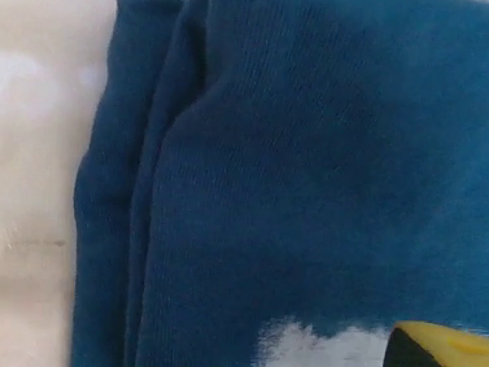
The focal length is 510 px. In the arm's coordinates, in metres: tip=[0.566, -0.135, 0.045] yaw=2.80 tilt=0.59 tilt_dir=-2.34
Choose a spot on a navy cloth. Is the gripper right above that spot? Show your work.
Navy cloth: pixel (250, 164)
Where the gripper would land: (164, 335)
Gap right in the picture ≈ 0.017 m
Gap up in the picture ≈ 0.034 m
Picture right, in the arm's axes = (cos(yaw), sin(yaw)) = (cos(2.80), sin(2.80)) = (-0.942, 0.335)
Picture up, in the arm's axes = (-sin(yaw), cos(yaw)) = (-0.335, -0.942)
Move = gap right · picture right + gap up · picture up = 0.017 · (-0.942, 0.335) + 0.034 · (-0.335, -0.942) = (-0.027, -0.026) m
Target = tip + move = (0.566, -0.135) + (-0.027, -0.026) = (0.539, -0.161) m
Length of the move = √((-0.027)² + (-0.026)²) = 0.037 m
Lined up (within 0.02 m)? 0.037 ≥ 0.02, so no
